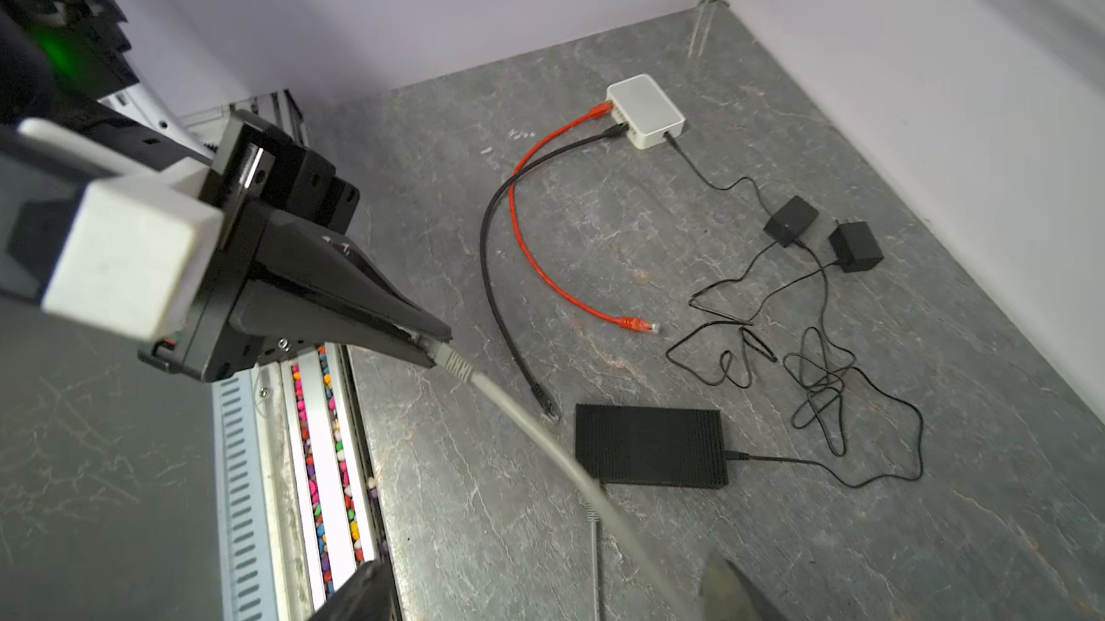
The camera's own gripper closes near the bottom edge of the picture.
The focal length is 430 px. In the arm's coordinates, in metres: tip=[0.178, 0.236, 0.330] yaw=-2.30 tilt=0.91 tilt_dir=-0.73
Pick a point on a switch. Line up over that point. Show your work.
Switch: at (651, 446)
Where the gripper would land: (539, 562)
Error right in the picture ≈ 0.106 m
Error up in the picture ≈ 0.092 m
Picture right, in the arm's axes = (cos(yaw), sin(yaw)) = (cos(-2.30), sin(-2.30)) = (-0.666, -0.746)
Picture up, in the arm's axes = (-sin(yaw), cos(yaw)) = (0.746, -0.666)
Move = error right × picture right + error up × picture up = 0.106 × (-0.666, -0.746) + 0.092 × (0.746, -0.666) = (-0.002, -0.140) m
Goal = tip + move = (0.178, 0.236) + (-0.002, -0.140) = (0.176, 0.096) m
Distance to move = √((-0.002)² + (-0.140)²) = 0.140 m
Lined up already (within 0.02 m)? 0.140 ≥ 0.02, so no
